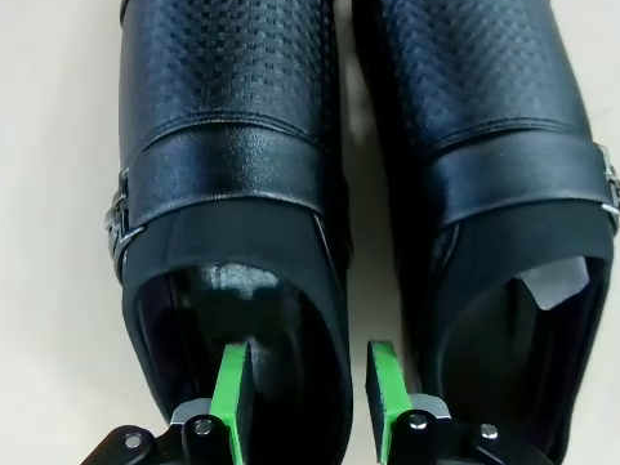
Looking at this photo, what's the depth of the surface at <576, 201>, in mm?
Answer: 118 millimetres
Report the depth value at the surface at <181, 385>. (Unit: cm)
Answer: 14.1 centimetres
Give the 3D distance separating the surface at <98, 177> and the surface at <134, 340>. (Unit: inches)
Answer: 4.1 inches
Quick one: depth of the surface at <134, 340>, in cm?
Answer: 13.0 centimetres
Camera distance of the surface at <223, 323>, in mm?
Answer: 143 millimetres
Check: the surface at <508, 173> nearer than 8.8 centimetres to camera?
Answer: no
